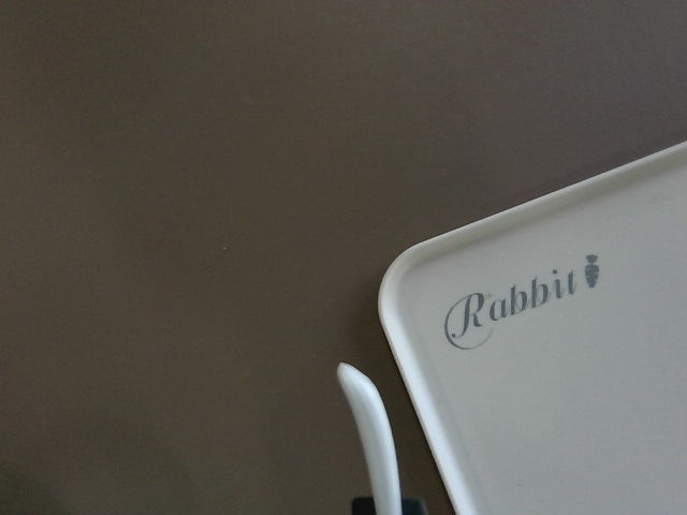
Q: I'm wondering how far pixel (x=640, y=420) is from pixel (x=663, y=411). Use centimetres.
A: about 1.2 centimetres
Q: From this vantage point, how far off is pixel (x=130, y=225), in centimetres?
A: about 30.2 centimetres
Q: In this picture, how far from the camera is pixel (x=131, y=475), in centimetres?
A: about 30.2 centimetres
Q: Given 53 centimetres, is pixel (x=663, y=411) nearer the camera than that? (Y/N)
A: Y
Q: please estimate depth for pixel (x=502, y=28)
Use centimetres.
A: about 26.8 centimetres
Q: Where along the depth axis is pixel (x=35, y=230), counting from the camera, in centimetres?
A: about 31.2 centimetres
